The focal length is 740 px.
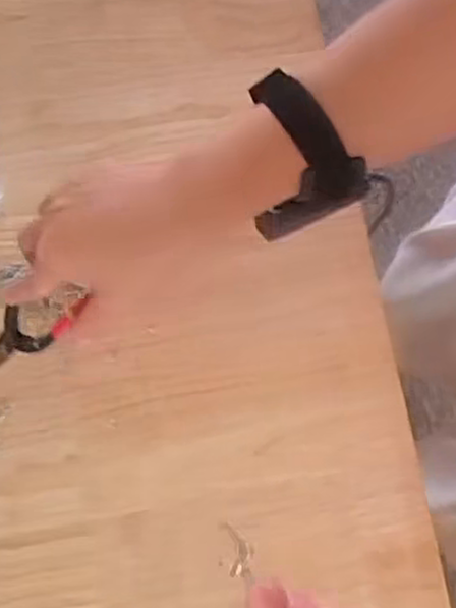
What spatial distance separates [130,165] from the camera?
543mm

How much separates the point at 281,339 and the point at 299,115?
0.613 ft

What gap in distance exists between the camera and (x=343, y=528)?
19.96 inches

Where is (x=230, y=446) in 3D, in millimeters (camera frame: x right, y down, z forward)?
(2, 92, 512)

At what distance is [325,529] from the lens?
19.94 inches

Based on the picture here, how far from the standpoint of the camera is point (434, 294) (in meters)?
0.615

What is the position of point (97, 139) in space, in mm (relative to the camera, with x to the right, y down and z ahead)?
(-99, -125, 551)

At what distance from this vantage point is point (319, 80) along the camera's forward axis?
1.242 ft

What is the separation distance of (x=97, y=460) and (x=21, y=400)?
64 millimetres

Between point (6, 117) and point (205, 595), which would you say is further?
point (6, 117)

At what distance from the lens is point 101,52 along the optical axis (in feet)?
1.863

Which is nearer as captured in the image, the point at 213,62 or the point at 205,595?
the point at 205,595

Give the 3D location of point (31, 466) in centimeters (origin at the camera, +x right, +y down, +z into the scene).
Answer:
(-12.7, 10.3, 50.2)

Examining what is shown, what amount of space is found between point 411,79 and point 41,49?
0.324m

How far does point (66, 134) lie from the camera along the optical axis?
551 mm

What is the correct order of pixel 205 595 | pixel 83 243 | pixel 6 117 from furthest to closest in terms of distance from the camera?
pixel 6 117 > pixel 205 595 > pixel 83 243

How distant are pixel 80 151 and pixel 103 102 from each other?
1.73 inches

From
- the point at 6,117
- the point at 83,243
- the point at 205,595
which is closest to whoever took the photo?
the point at 83,243

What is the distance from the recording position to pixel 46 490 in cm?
50.0

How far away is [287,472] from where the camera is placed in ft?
1.676

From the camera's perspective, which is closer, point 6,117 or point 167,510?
point 167,510

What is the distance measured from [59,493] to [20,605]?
0.220 ft

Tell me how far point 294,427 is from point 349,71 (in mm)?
248
